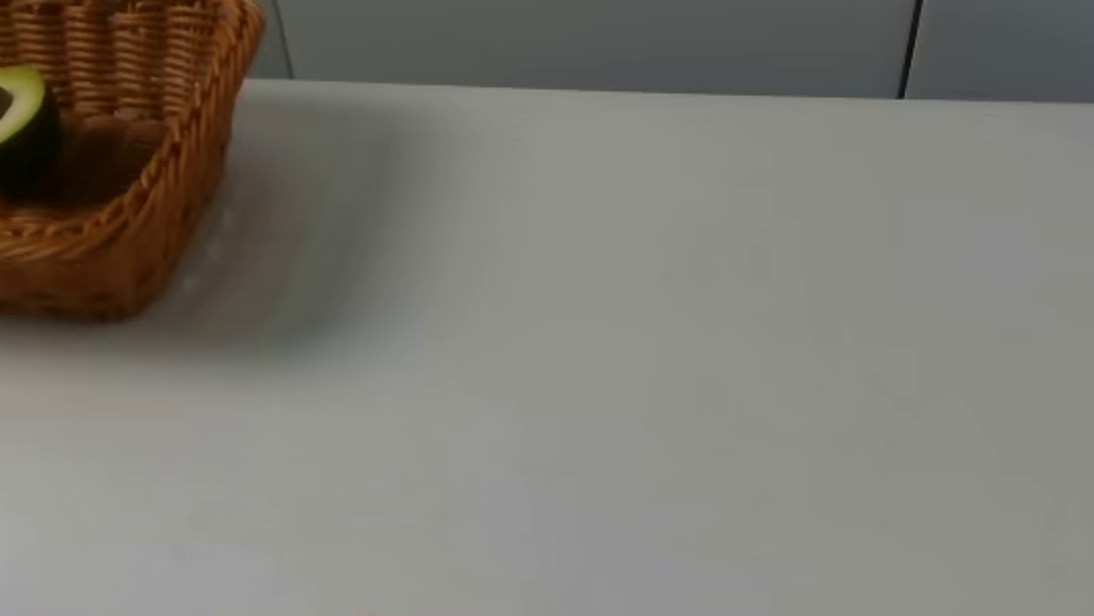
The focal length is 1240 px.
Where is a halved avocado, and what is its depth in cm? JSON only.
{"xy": [25, 112], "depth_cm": 54.8}
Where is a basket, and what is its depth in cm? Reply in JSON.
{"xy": [143, 66], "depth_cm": 60.5}
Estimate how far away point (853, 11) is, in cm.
71.5
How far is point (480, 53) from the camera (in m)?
0.767
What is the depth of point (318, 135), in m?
0.619
